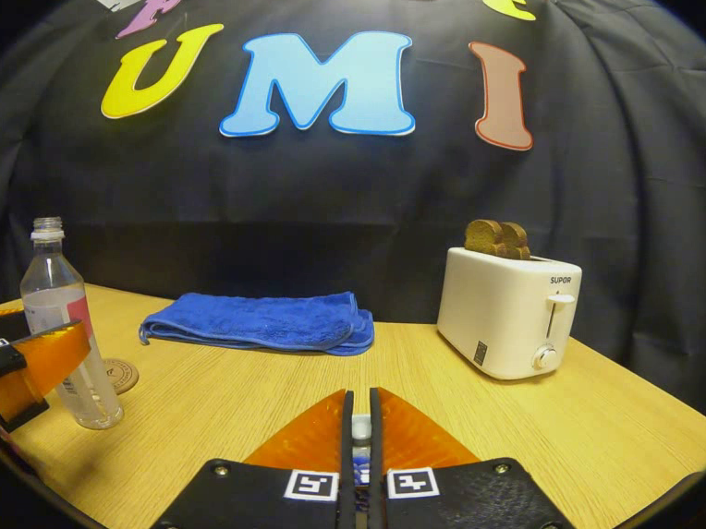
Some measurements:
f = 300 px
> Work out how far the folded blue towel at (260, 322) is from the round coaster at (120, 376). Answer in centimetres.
20.8cm
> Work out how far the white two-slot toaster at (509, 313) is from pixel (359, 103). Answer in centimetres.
42.7cm
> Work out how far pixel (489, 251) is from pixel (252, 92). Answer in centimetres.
48.4cm
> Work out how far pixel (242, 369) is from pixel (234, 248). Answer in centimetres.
25.0cm
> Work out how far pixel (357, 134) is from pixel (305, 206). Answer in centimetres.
16.0cm
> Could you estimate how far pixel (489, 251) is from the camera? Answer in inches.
13.9in
